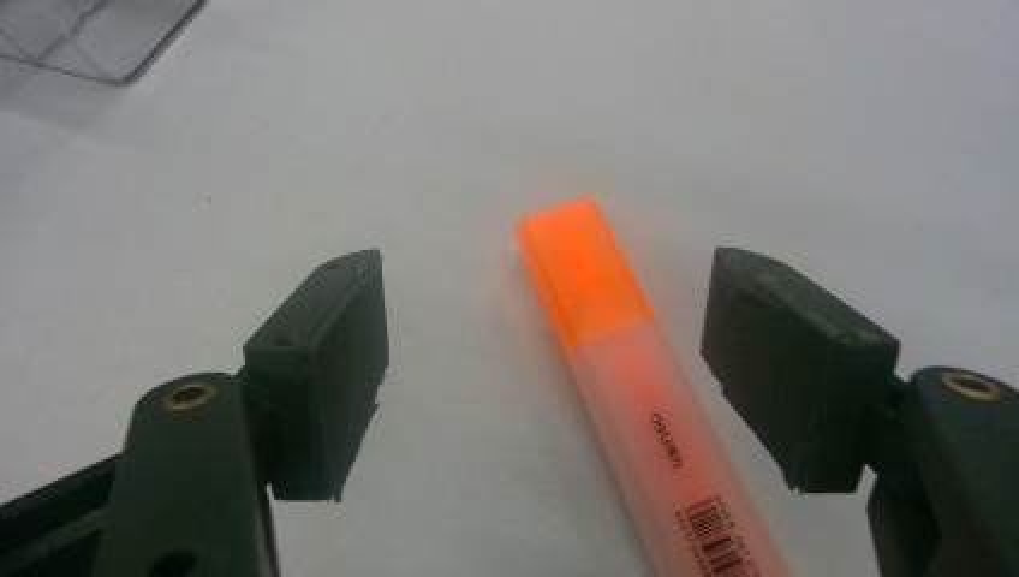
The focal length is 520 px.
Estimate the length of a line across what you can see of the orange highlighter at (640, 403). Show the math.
Real span ≈ 2.3 cm
Opposite edges: (596, 427), (685, 380)
Span in pixels = √((685 - 596)² + (427 - 380)²) = 101 px
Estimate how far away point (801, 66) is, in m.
0.187
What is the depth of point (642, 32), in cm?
19.8
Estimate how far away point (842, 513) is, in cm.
12.1
